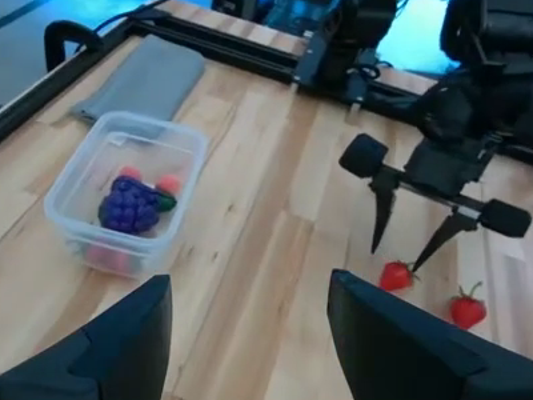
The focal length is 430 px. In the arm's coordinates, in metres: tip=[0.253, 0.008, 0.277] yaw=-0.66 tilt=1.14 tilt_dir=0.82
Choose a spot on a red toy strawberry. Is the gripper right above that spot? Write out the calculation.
Red toy strawberry: at (468, 311)
Spot straight below the gripper: below the image
Offset right in the image ≈ 0.313 m
Offset up in the image ≈ 0.182 m
Image right, in the arm's axes = (cos(yaw), sin(yaw)) = (cos(-0.66), sin(-0.66)) = (0.790, -0.613)
Image up, in the arm's axes = (-sin(yaw), cos(yaw)) = (0.613, 0.790)
Move = offset right · image right + offset up · image up = 0.313 · (0.790, -0.613) + 0.182 · (0.613, 0.790) = (0.359, -0.048) m
New position = tip + move = (0.253, 0.008) + (0.359, -0.048) = (0.612, -0.040) m
Distance to move = √(0.359² + (-0.048)²) = 0.362 m
Lined up (within 0.02 m)? 0.362 ≥ 0.02, so no
